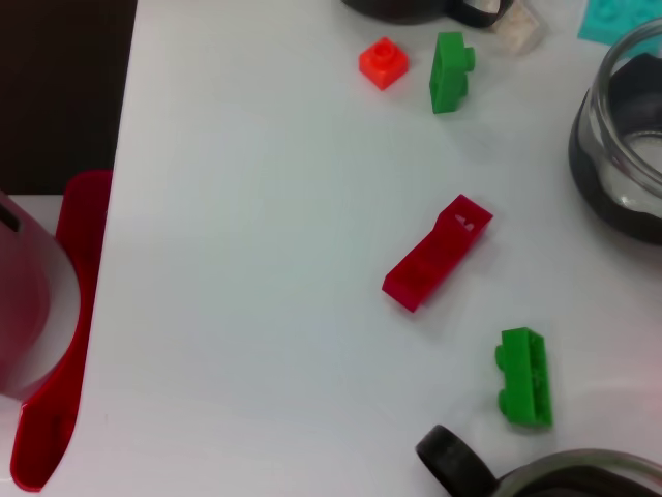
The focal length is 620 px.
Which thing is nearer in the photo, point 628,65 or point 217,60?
point 628,65

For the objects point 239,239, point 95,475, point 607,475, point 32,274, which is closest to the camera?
point 607,475

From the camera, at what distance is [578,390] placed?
22.4 cm

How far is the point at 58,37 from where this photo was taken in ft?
2.852

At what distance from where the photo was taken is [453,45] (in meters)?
0.248

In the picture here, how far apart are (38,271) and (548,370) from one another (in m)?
0.571

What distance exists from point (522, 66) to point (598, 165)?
0.258 ft

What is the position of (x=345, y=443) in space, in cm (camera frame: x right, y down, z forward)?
(0.3, 6.8, 22.2)

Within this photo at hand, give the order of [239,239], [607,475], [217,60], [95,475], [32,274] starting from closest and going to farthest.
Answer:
[607,475] → [95,475] → [239,239] → [217,60] → [32,274]

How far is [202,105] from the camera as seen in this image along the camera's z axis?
28.2cm

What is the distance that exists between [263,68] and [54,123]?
2.227 feet

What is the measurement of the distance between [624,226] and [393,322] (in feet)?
0.296

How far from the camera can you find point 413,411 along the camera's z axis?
224 millimetres

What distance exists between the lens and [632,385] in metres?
0.223

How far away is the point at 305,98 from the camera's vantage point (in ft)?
0.919

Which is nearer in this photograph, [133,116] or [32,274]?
[133,116]

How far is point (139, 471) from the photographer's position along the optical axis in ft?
0.729

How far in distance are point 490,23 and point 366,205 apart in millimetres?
99

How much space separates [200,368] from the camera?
0.772ft

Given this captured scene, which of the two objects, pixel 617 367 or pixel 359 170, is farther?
pixel 359 170

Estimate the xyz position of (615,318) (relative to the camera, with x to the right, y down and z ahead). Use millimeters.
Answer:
(103, 25, 233)

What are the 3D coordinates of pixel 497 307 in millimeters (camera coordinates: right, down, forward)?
(60, 21, 237)

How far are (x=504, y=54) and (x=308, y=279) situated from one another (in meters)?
0.136
